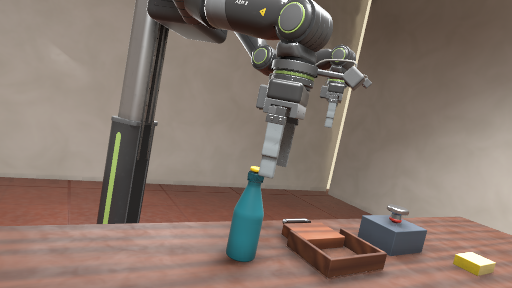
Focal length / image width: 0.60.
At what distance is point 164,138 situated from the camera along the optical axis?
354.8 cm

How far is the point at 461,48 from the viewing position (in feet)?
11.170

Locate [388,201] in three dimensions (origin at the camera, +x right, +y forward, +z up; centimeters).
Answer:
(166.7, 394.2, -72.4)

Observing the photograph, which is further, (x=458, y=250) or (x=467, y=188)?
(x=467, y=188)

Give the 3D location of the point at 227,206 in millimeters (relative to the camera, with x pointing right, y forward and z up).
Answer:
(-299, 3291, -657)

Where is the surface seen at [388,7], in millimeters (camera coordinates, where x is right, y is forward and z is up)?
(1805, 4267, 1859)

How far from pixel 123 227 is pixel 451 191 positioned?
3.604 meters

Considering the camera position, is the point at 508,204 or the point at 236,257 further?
the point at 508,204

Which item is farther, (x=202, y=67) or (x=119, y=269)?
(x=202, y=67)

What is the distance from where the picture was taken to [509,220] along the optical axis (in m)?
2.880

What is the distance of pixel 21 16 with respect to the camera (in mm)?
2722

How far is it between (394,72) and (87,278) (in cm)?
432.1

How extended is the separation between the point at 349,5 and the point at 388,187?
8.650 ft

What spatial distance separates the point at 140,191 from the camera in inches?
48.63

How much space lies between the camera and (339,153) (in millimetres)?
4722

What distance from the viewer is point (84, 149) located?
3.163m

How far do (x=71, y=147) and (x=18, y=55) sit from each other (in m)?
0.922

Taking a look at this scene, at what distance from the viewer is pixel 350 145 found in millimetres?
4560

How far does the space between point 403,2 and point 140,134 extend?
13.660 ft

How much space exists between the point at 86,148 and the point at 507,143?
4096 millimetres

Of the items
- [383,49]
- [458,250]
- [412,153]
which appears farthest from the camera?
[383,49]

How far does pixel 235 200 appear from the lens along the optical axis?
140.05 inches

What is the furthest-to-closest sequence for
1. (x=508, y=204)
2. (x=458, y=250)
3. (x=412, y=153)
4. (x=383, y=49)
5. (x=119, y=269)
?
1. (x=383, y=49)
2. (x=412, y=153)
3. (x=508, y=204)
4. (x=458, y=250)
5. (x=119, y=269)
